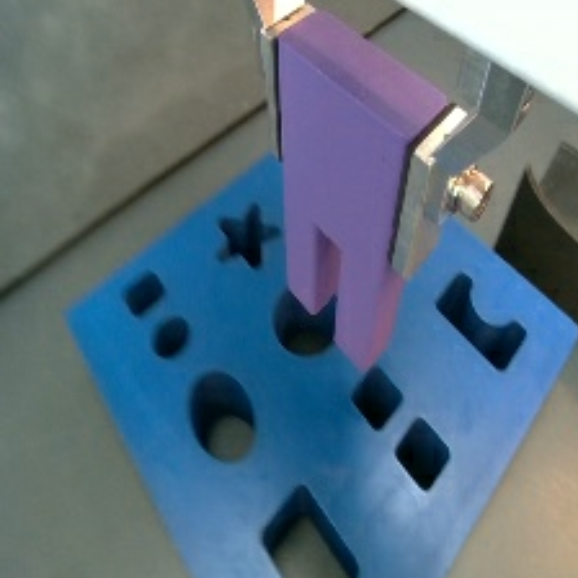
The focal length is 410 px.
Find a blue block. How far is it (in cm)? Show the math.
Position in the image: (396, 465)
Edges: (106, 281), (487, 499)
Size in the image = √((487 - 106)² + (499 - 281)²) = 439 px
True size ≈ 24.2 cm
Distance from the camera = focal length × true size / size in the image = 410 × 24.2 / 439 = 22.6 cm
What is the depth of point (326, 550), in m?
0.232
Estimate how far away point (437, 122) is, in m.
0.113
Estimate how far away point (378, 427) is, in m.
0.261
